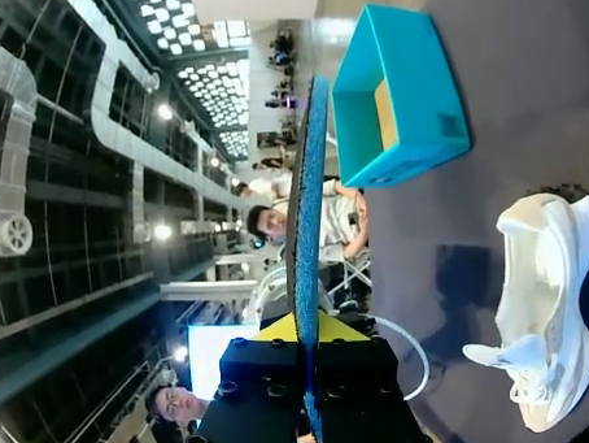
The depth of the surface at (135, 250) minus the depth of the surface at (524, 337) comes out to five hundred ninety-six centimetres.
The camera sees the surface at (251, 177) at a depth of seven hundred ninety-five centimetres.
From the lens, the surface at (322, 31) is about four hundred thirty centimetres away.
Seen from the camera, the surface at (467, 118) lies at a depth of thirty-six centimetres.
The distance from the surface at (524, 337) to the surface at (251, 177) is eight hundred six centimetres.
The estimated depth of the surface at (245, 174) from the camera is eight hundred nine centimetres.
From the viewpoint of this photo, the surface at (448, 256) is forty-seven centimetres away.
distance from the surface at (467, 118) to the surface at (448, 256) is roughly twenty-six centimetres
